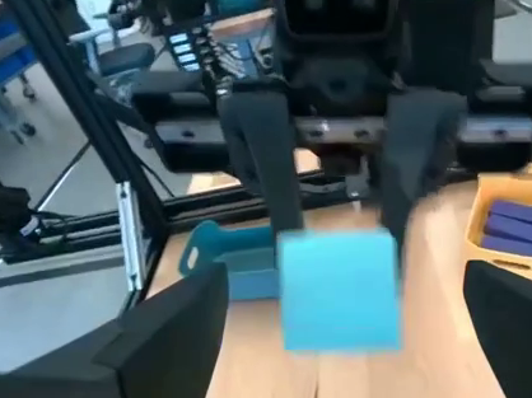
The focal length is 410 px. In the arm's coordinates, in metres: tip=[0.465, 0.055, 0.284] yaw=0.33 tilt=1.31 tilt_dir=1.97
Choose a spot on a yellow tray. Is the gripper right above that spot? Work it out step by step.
Yellow tray: at (528, 223)
Where the gripper would land: (353, 278)
Offset right in the image ≈ 0.179 m
Offset up in the image ≈ 0.290 m
Image right, in the arm's axes = (cos(yaw), sin(yaw)) = (cos(0.33), sin(0.33)) = (0.946, 0.324)
Image up, in the arm's axes = (-sin(yaw), cos(yaw)) = (-0.324, 0.946)
Move = offset right × image right + offset up × image up = 0.179 × (0.946, 0.324) + 0.290 × (-0.324, 0.946) = (0.075, 0.332) m
Goal = tip + move = (0.465, 0.055) + (0.075, 0.332) = (0.540, 0.387) m
Length of the move = √(0.075² + 0.332²) = 0.340 m
Lined up (within 0.02 m)? 0.340 ≥ 0.02, so no
